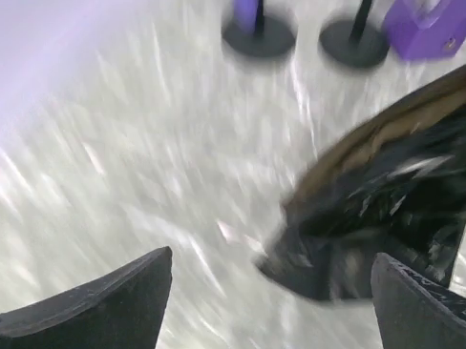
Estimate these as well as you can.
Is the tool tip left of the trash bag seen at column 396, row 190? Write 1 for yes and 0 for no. 1
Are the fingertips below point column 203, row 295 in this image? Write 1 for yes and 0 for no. 0.
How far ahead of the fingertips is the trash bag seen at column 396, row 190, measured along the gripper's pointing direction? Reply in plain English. The along-axis distance from the fingertips to the trash bag seen at column 396, row 190 works out to 107 millimetres.
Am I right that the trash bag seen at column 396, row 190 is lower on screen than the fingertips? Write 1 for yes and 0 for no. 0.
